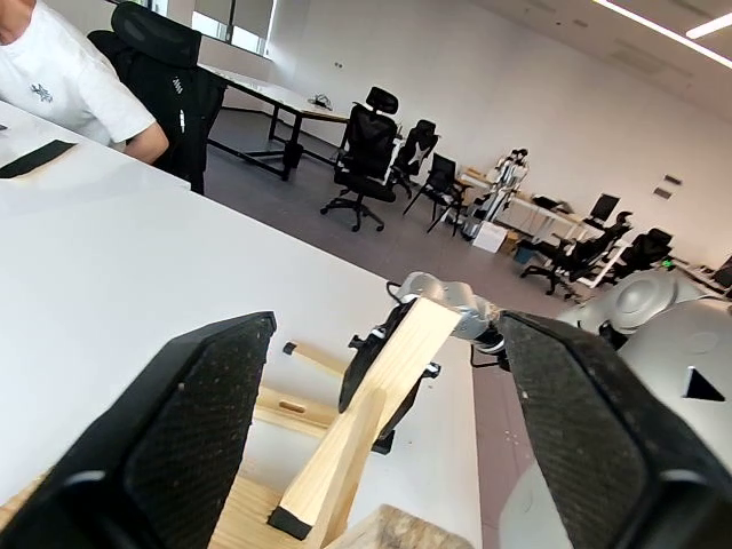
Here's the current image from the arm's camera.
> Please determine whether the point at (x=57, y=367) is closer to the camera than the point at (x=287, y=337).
Yes
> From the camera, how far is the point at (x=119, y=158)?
0.816 m
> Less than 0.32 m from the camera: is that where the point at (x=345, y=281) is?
No
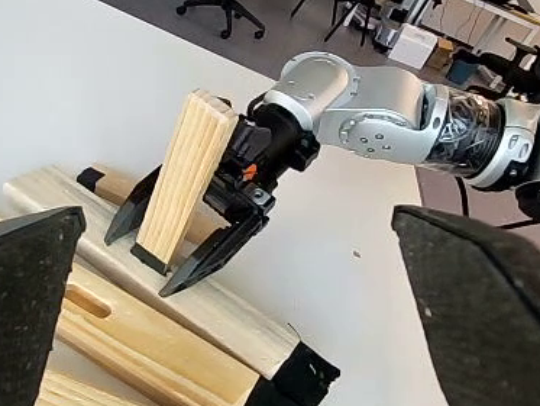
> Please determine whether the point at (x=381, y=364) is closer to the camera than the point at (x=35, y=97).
Yes
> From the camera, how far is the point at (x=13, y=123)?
0.338 m
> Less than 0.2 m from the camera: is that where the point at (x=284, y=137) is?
No
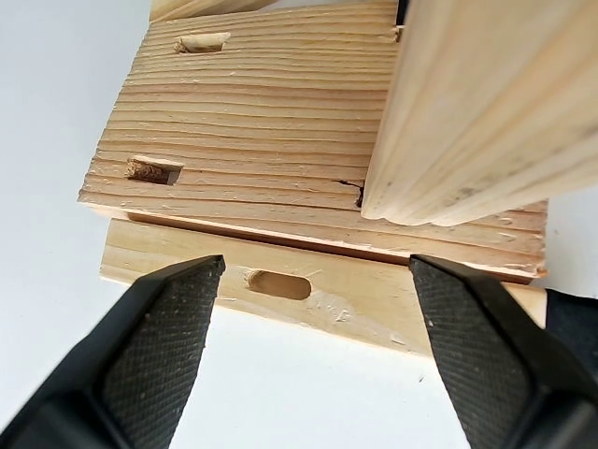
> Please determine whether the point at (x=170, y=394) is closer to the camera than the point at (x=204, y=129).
Yes
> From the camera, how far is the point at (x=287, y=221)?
0.127 m
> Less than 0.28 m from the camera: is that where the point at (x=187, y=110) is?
Yes
